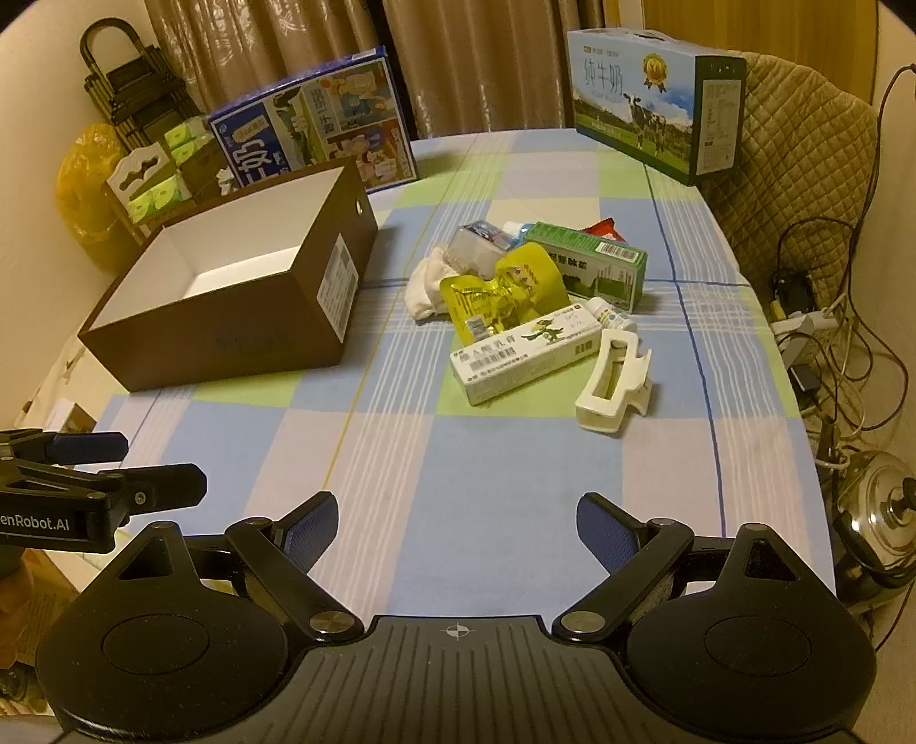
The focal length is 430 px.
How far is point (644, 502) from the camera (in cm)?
27.2
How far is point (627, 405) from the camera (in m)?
0.323
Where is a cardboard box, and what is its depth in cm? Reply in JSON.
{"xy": [663, 99], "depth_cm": 43.7}
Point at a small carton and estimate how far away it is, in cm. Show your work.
Pixel: (513, 357)
Opposite edges: (517, 327), (539, 376)
Span in pixels = √((539 − 517)² + (376 − 327)²) = 54 px
Actual span ≈ 4.6 cm
Distance from the camera = focal length × actual span ÷ span in pixels = 430 × 4.6 ÷ 54 = 36.6 cm
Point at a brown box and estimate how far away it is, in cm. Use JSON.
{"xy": [246, 285], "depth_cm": 32.6}
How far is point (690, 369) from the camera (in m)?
0.332
